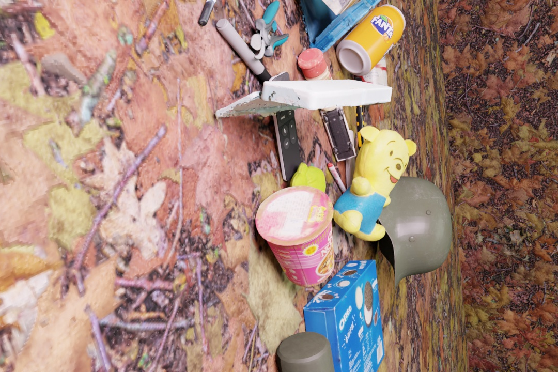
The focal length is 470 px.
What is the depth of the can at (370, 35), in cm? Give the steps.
Edge pixels: (400, 11), (344, 67)
True size ≈ 15.4 cm
Apparent size = √((400 − 344)² + (67 − 11)²) = 79 px
Distance = focal length × true size ÷ apparent size = 470 × 15.4 ÷ 79 = 91.6 cm
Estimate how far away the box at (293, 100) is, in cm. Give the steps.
Edge pixels: (219, 109), (391, 100)
True size ≈ 20.1 cm
Apparent size = √((391 − 219)² + (109 − 100)²) = 172 px
Distance = focal length × true size ÷ apparent size = 470 × 20.1 ÷ 172 = 54.9 cm
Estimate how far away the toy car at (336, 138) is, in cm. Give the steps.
Edge pixels: (331, 109), (348, 159)
True size ≈ 9.4 cm
Apparent size = √((348 − 331)² + (159 − 109)²) = 53 px
Distance = focal length × true size ÷ apparent size = 470 × 9.4 ÷ 53 = 83.4 cm
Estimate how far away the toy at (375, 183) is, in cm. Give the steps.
Edge pixels: (391, 130), (353, 234)
True size ≈ 20.2 cm
Apparent size = √((391 − 353)² + (234 − 130)²) = 111 px
Distance = focal length × true size ÷ apparent size = 470 × 20.2 ÷ 111 = 85.5 cm
